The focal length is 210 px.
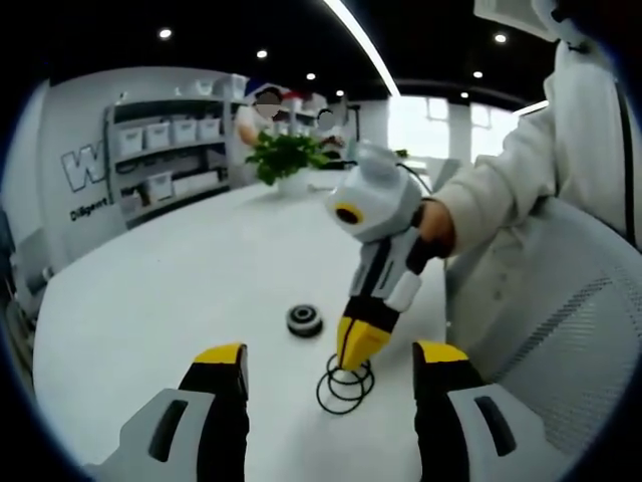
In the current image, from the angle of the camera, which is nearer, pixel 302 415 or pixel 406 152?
pixel 302 415

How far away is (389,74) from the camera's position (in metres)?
2.905

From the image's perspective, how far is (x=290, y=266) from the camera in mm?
377

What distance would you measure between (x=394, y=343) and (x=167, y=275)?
432mm

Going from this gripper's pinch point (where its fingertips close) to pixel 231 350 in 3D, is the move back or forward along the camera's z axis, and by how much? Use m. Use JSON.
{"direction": "back", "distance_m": 0.024}

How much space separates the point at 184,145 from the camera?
1.647 meters

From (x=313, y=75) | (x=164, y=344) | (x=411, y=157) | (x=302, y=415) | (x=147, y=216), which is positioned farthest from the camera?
(x=411, y=157)

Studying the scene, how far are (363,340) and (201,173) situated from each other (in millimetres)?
3123

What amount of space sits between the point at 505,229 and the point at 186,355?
45.6 centimetres

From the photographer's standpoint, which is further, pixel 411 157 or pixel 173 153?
pixel 411 157

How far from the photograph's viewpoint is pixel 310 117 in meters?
3.759

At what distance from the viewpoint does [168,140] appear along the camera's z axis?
1507mm

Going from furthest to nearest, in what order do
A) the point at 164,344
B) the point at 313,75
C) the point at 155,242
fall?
1. the point at 313,75
2. the point at 155,242
3. the point at 164,344

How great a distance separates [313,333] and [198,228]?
1.904 ft

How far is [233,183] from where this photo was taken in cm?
221.3

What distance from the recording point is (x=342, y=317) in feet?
0.645

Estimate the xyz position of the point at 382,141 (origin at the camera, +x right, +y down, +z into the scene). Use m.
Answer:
(1.394, -2.612, 4.723)

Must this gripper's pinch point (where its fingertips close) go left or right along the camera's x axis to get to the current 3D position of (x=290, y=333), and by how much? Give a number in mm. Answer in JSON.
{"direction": "left", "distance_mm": 46}

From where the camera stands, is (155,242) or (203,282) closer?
(203,282)

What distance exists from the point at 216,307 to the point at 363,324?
22.2cm

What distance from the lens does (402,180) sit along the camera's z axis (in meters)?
0.172

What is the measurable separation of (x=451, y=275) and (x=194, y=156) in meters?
3.101

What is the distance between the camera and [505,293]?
7.60 inches

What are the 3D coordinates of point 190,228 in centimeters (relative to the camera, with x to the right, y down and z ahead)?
(-46.8, -6.1, 62.3)

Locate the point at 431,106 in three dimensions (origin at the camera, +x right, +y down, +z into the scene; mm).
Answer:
(2557, -3383, 3909)

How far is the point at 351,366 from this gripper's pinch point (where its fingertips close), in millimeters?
60

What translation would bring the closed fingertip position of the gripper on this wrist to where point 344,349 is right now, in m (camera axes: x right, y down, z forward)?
(0.012, 0.033, 0.057)
